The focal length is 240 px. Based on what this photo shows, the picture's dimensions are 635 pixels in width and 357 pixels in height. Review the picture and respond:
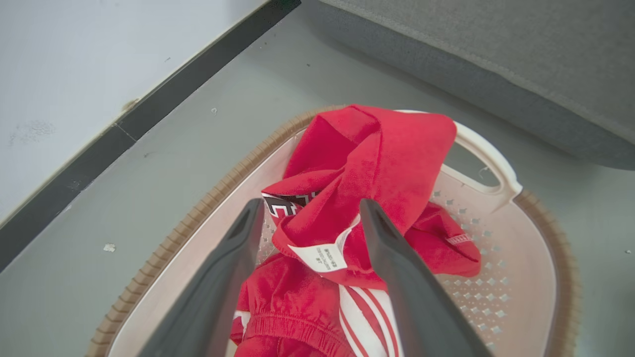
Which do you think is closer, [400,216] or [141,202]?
[400,216]

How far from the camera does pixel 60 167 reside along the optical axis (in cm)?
30.8

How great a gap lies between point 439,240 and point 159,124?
1.381ft

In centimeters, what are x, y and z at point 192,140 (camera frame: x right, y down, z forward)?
(-18.9, -4.8, 36.7)

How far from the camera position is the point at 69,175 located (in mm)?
319

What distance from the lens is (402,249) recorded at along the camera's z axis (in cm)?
7.5

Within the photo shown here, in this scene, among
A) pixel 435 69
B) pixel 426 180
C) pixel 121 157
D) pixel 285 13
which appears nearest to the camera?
pixel 426 180

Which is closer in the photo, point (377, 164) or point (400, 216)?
point (377, 164)

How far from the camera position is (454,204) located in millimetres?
199

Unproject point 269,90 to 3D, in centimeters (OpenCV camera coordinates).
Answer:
(-7.9, -13.6, 40.5)

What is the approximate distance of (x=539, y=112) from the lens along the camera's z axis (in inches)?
10.42

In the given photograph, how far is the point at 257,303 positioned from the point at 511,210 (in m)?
0.213

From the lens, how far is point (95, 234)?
30.8 centimetres

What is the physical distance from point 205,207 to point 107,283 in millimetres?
239

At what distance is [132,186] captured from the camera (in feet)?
1.103

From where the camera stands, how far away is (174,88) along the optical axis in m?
0.379

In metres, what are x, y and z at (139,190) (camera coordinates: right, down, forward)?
(-0.249, 0.026, 0.334)

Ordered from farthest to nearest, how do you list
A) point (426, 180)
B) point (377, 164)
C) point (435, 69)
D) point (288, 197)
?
1. point (435, 69)
2. point (288, 197)
3. point (426, 180)
4. point (377, 164)

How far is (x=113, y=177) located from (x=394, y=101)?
441mm

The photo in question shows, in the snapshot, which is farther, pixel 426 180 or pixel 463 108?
pixel 463 108

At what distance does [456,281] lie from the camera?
0.224m

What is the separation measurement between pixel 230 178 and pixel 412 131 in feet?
0.404

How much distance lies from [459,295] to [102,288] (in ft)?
1.289
